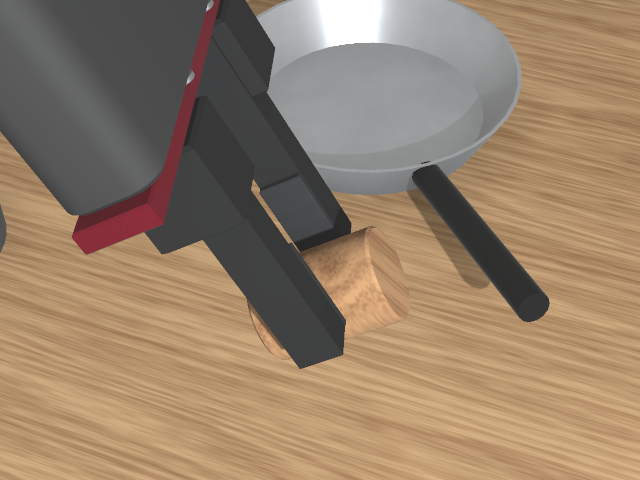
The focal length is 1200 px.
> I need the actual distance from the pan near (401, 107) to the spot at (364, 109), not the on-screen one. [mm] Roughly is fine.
30 mm
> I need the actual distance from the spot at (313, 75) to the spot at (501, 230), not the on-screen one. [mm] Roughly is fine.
231 mm
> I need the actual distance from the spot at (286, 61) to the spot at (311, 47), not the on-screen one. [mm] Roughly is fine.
28 mm
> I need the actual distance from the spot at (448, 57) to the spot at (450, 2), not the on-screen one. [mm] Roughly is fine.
46 mm
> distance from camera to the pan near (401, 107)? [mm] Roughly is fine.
984 mm
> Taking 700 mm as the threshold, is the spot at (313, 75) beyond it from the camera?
yes
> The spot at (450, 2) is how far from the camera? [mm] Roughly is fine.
1016 mm
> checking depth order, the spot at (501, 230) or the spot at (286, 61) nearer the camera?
the spot at (501, 230)
